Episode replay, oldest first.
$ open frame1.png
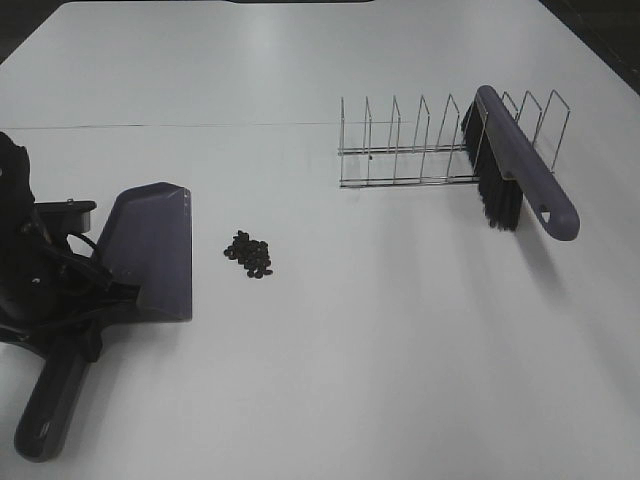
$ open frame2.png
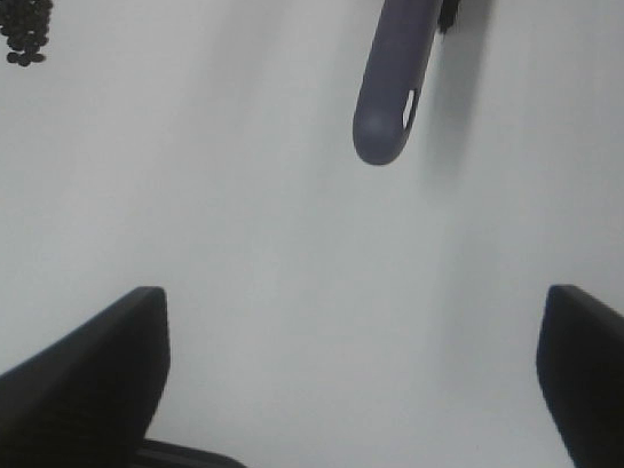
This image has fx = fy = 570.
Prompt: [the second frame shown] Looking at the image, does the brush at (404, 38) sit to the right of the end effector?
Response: yep

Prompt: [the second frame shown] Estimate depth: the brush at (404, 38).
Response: about 274 mm

